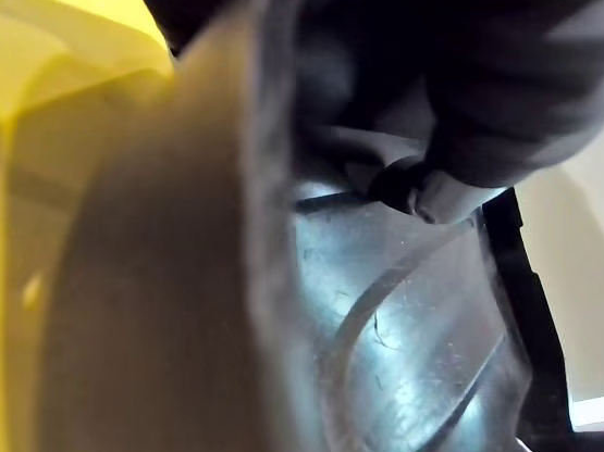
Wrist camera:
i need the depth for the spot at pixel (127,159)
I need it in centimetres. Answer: 6.5 centimetres
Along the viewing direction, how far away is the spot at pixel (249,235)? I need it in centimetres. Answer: 6.0 centimetres
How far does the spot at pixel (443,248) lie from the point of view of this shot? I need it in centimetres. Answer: 13.9 centimetres
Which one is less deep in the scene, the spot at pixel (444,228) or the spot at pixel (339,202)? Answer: The spot at pixel (339,202)
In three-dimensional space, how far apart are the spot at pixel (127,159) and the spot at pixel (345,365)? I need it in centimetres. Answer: 7.5 centimetres
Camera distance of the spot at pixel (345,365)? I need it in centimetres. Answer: 9.4 centimetres
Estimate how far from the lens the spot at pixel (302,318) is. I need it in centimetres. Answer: 8.1 centimetres
